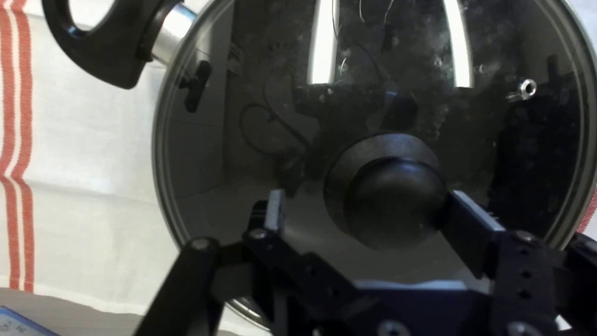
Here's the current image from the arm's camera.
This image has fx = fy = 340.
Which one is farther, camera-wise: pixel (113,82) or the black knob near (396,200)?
Pixel (113,82).
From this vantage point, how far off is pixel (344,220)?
15.3cm.
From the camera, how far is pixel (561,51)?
16.2cm.
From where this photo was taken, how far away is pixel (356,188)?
14.6cm.
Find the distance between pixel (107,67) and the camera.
18.4cm.
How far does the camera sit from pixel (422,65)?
16.1cm.
